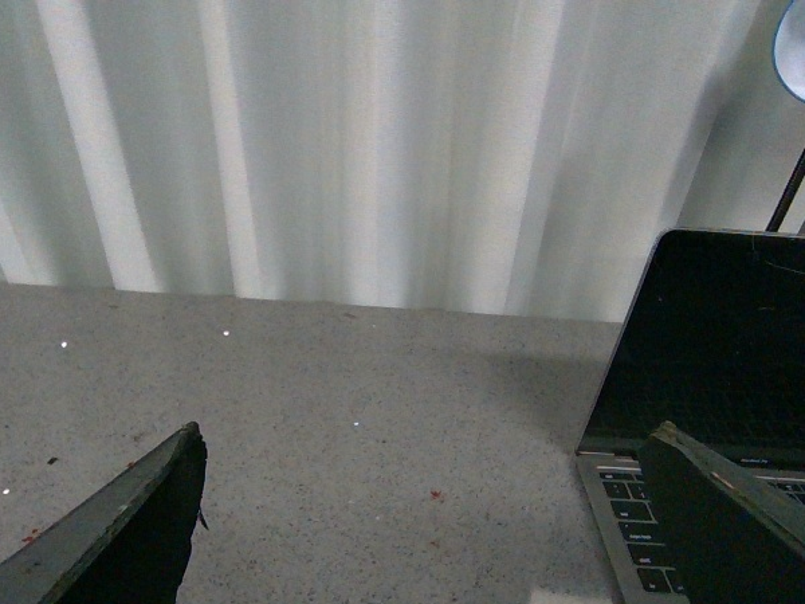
To be level with the laptop at (698, 389), the gripper must still advance 24 centimeters.
The arm's lateral step to align the jaws with the laptop at (698, 389) is 23 centimeters to the right.
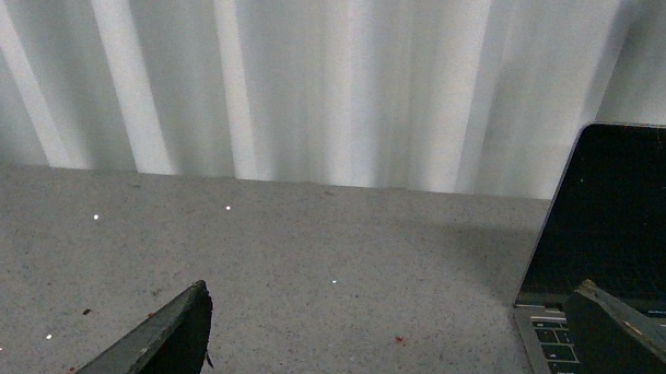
To be level with the laptop at (623, 221), the gripper must still advance 24 centimeters.
The arm's lateral step to align the jaws with the laptop at (623, 221) is 23 centimeters to the right.
